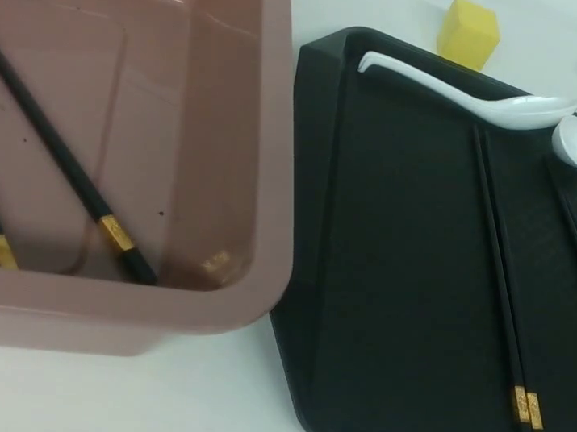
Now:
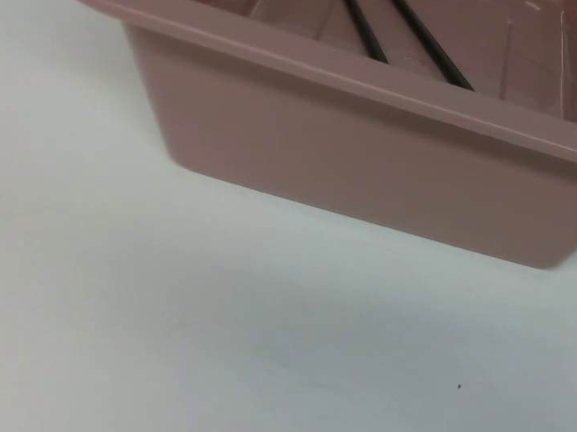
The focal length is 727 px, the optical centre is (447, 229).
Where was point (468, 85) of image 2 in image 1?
[61, 135]
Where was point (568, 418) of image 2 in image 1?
out of view
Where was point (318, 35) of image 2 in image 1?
out of view
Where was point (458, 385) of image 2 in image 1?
out of view
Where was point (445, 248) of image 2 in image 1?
[15, 352]
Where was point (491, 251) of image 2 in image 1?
[68, 349]
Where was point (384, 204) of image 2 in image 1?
out of view
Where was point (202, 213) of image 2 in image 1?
out of view
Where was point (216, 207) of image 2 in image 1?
out of view
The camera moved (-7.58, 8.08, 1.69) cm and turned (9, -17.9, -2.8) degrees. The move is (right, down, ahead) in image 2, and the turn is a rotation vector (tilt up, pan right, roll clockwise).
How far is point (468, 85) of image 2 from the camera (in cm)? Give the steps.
Match in image 1: (61, 135)
Lens distortion: small
Without the rotation = (61, 135) rotated by (-9, 17.9, 2.8) degrees = (322, 243)
Disparity in y = 243 - 85 = 158 px
Pixels from centre = 243 - 229 = 14 px
Depth = (focal length * move down - pixels from centre * move ahead) / disparity = (727 * 8.08 - 14 * 1.69) / 158 = (5874.16 - 23.66) / 158 = 5850.5 / 158 = 37.0 cm
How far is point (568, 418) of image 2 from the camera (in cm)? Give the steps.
Match in image 1: out of view, so can't triangulate
Estimated depth: about 25.6 cm
